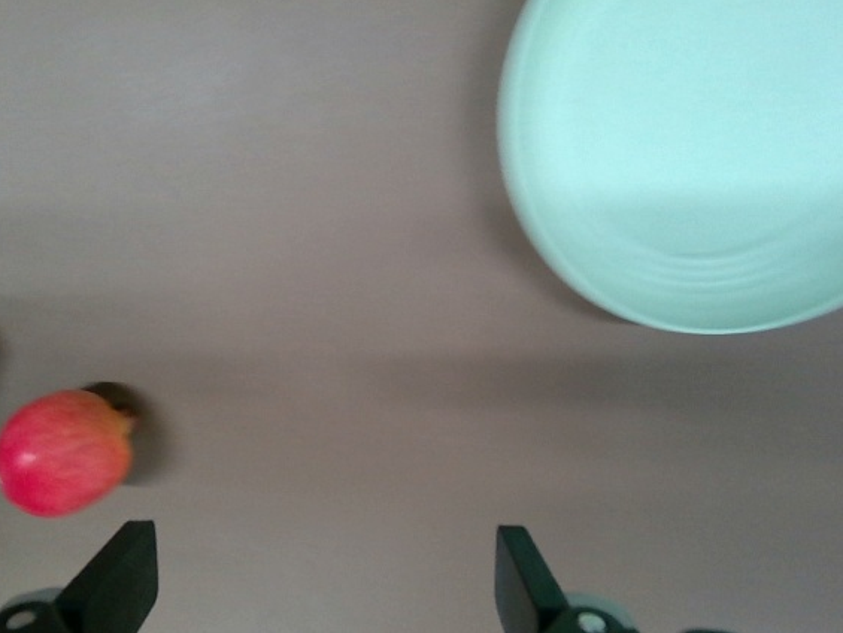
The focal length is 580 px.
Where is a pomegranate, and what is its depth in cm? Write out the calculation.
Pixel: (63, 453)
Opposite edges: (63, 391), (63, 514)
Size in pixels = 514 - 391 = 123 px
Physical size ≈ 7.4 cm
Distance from the camera = focal length · physical size / size in pixels = 580 · 7.4 / 123 = 34.9 cm
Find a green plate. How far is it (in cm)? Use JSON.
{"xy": [678, 147], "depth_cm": 29.9}
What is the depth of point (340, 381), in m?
0.368
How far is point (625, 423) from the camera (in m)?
0.348
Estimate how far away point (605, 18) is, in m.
0.285
